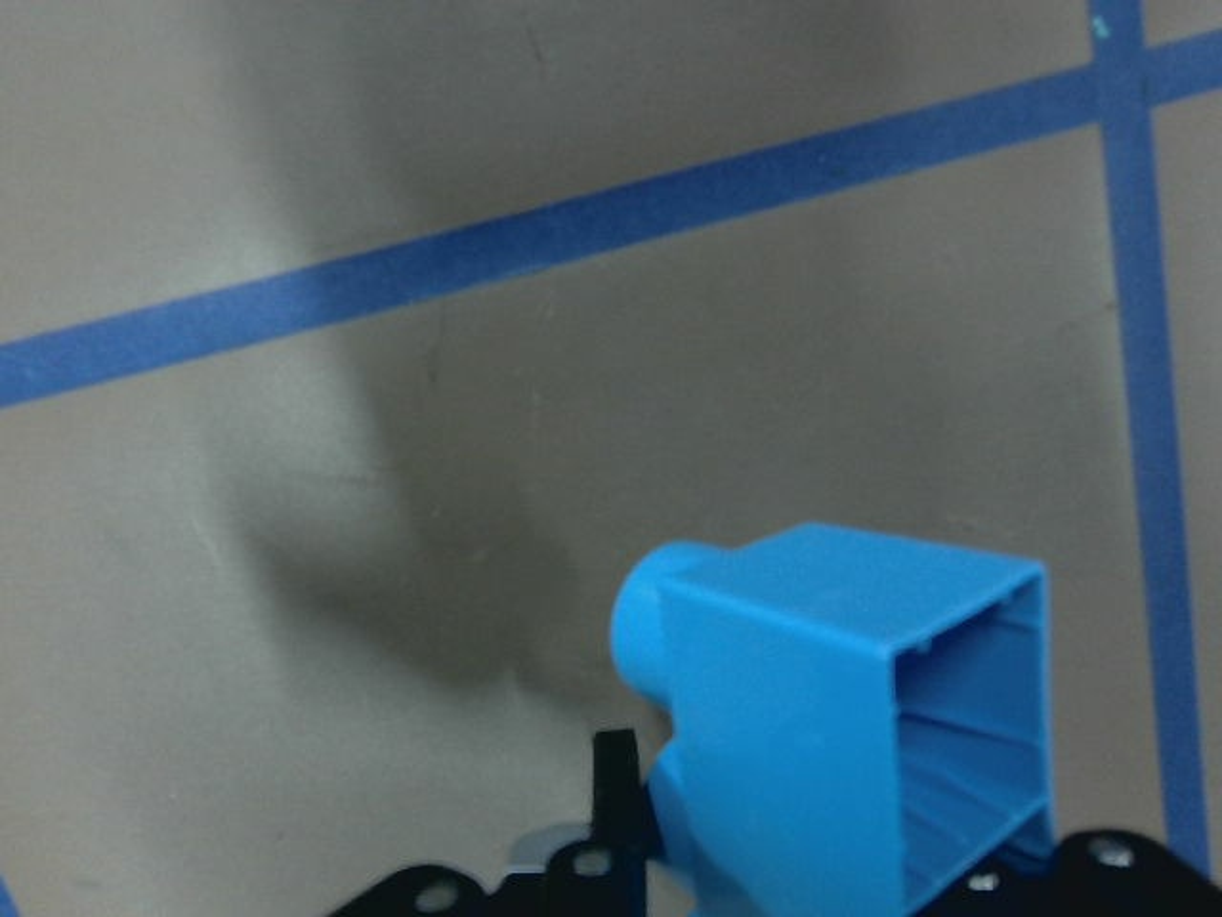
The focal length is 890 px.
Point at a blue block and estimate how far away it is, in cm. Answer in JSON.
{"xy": [850, 679], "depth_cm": 9.8}
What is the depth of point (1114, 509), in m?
0.18
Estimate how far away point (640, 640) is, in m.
0.14
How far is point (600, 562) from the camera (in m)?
0.17
